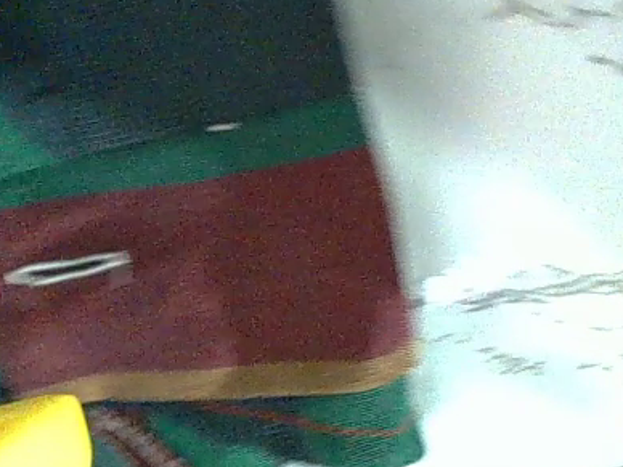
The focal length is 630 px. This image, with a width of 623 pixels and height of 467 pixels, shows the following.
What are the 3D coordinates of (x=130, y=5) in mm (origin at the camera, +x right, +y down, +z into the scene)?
(-28, -35, 97)

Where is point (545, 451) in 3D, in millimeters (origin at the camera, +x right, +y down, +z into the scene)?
(48, 45, 129)

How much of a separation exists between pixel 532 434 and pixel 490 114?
6.7 cm

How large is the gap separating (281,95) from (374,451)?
0.226ft

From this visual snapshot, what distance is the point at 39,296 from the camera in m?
0.12

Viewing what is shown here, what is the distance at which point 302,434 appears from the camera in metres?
0.12

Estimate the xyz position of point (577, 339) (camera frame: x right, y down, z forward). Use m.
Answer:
(0.050, 0.020, 0.117)

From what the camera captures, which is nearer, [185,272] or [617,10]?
[617,10]

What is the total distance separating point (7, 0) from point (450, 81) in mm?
73

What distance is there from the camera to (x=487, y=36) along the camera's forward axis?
0.10m

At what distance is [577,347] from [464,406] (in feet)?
0.09

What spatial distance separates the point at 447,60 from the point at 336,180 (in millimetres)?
28

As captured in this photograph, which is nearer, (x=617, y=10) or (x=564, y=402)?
(x=617, y=10)

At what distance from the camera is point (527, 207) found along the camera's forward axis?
0.11m

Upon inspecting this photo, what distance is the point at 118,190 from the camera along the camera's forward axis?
0.367 feet

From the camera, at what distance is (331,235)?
4.11 inches

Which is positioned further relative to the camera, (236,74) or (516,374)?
(516,374)

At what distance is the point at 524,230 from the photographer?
112 millimetres

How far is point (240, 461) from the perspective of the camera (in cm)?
13.2

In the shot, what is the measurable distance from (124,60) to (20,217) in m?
0.04

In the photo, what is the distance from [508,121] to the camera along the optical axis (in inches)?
4.13
